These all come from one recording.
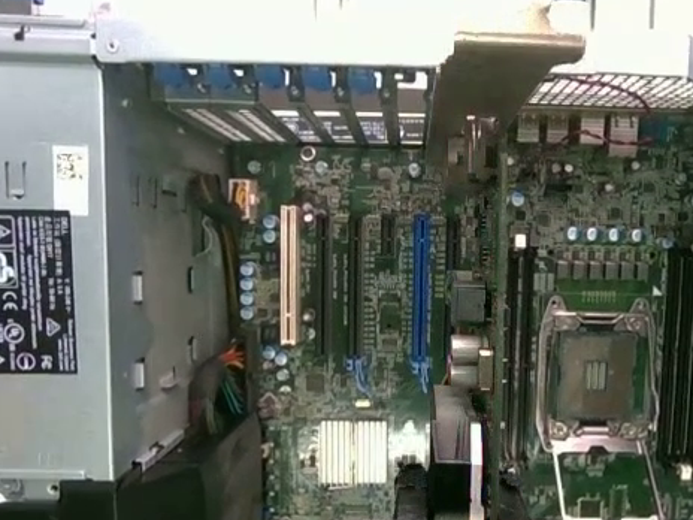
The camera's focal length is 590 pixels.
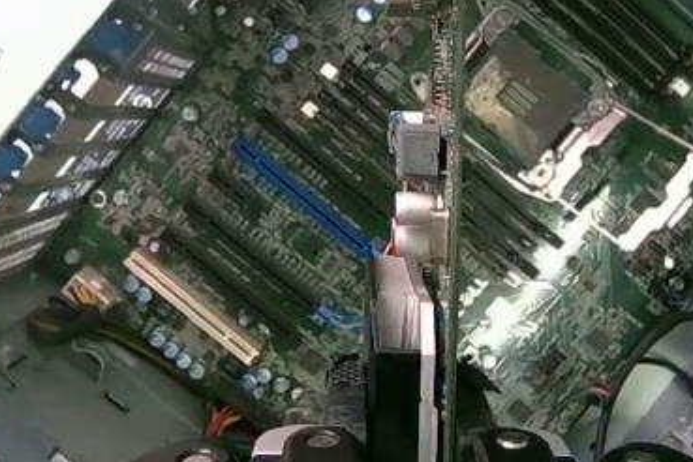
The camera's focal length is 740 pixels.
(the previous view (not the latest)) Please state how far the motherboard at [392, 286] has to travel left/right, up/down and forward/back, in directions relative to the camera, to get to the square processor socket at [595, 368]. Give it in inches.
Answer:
right by 5.2 inches, down by 2.1 inches and forward by 0.3 inches
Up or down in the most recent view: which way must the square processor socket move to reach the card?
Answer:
down
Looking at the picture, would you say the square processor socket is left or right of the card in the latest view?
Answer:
right
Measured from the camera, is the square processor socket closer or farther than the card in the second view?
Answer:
farther
